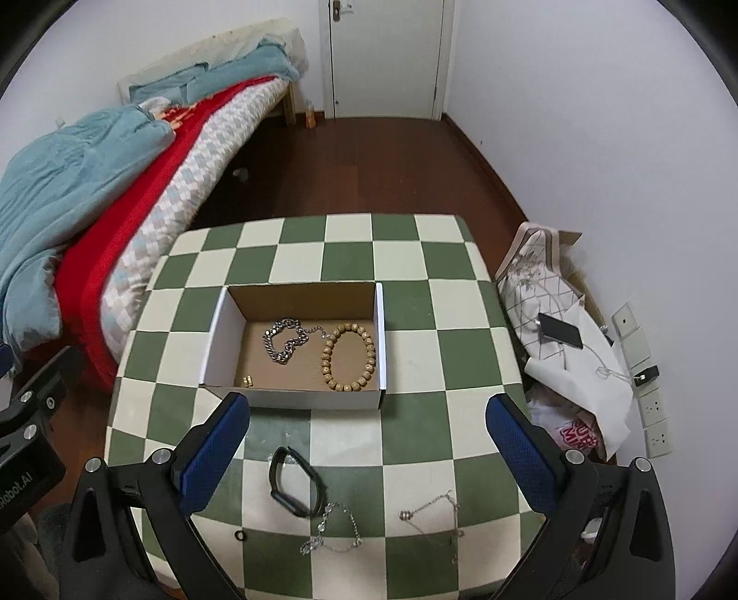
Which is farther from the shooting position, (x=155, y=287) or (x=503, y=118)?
(x=503, y=118)

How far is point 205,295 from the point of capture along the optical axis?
0.37 m

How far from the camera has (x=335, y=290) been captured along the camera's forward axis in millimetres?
307

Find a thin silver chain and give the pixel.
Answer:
[321,528]

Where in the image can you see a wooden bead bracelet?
(348,356)

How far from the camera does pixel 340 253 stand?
16.41 inches

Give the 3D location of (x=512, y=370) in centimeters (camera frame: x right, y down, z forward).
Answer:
(18.1, 7.1, 31.7)

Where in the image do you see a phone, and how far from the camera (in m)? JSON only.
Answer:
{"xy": [560, 330], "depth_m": 0.612}

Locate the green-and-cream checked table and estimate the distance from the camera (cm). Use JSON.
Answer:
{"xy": [406, 295], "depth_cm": 37.7}

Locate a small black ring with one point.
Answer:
[240,535]

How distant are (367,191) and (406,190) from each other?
0.19 meters

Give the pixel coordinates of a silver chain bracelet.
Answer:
[283, 341]

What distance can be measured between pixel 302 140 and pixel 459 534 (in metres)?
2.03

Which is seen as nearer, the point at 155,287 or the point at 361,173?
the point at 155,287

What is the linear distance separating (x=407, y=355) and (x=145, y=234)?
0.56 meters

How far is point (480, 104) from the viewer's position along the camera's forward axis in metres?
1.23

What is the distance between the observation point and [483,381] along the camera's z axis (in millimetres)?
311

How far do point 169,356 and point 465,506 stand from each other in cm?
40.9

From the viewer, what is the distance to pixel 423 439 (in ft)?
0.91

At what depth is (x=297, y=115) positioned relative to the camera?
1772 millimetres

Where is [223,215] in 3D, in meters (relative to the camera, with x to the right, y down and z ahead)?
(-0.675, -0.461, 1.159)

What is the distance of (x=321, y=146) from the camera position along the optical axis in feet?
5.04

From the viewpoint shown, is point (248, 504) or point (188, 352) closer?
point (248, 504)
